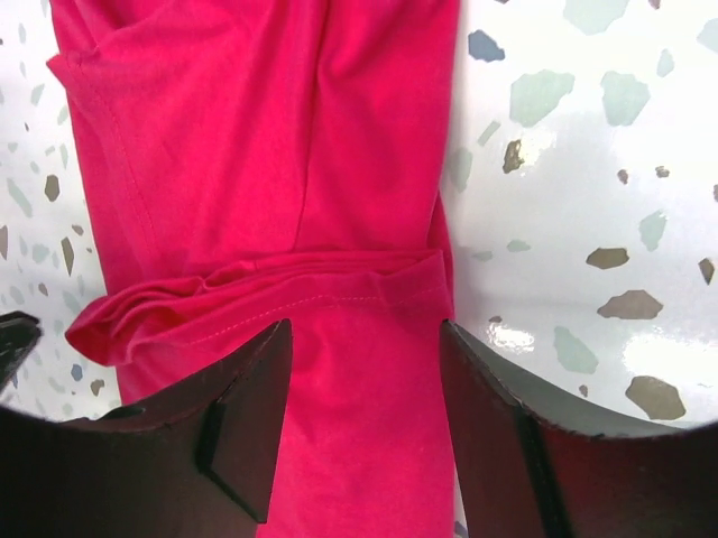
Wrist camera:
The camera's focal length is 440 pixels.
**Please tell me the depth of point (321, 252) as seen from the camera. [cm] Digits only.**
19.4

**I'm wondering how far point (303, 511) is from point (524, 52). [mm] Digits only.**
233

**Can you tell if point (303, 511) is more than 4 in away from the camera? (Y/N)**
Y

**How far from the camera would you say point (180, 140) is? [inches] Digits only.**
8.7

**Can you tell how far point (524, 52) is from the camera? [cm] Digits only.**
16.1

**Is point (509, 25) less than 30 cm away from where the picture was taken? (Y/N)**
Y

